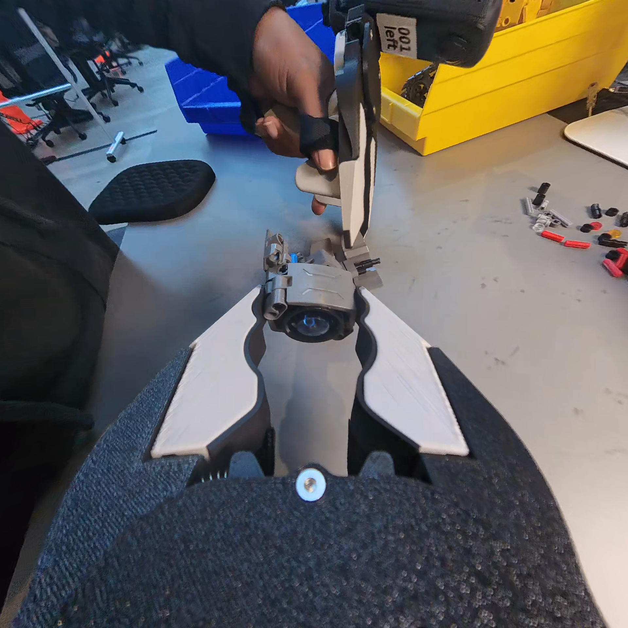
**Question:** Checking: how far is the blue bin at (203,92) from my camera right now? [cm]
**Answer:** About 47.4 centimetres.

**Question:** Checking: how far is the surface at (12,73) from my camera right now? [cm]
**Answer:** About 225.9 centimetres.

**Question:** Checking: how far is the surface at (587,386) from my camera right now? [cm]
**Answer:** About 16.5 centimetres.

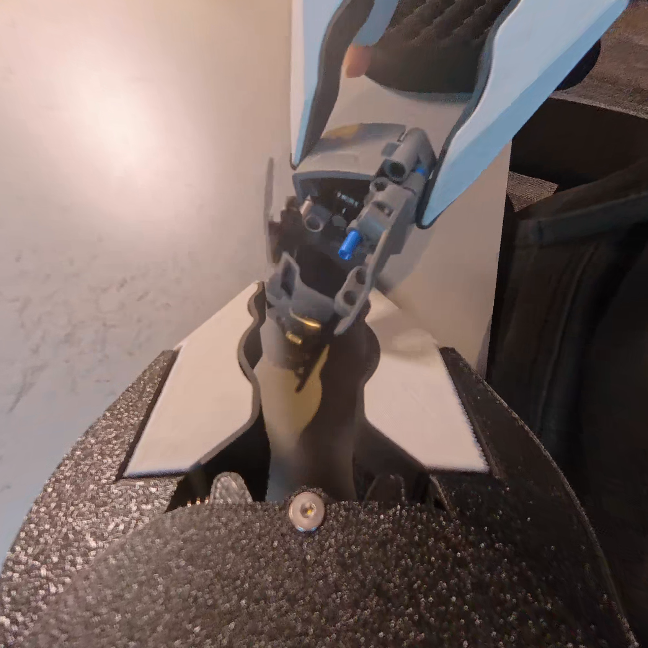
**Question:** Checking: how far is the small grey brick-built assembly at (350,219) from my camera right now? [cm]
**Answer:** About 10.0 centimetres.

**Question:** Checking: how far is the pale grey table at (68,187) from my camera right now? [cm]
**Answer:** About 17.3 centimetres.

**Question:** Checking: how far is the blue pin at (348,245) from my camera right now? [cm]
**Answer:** About 9.2 centimetres.

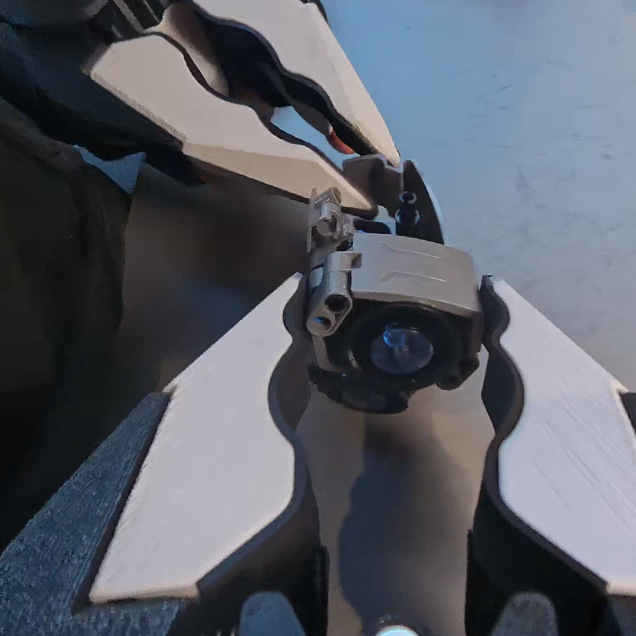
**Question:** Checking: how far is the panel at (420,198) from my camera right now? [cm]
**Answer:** About 16.2 centimetres.

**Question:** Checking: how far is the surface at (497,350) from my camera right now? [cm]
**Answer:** About 9.8 centimetres.

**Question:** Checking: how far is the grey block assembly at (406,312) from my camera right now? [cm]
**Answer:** About 11.9 centimetres.

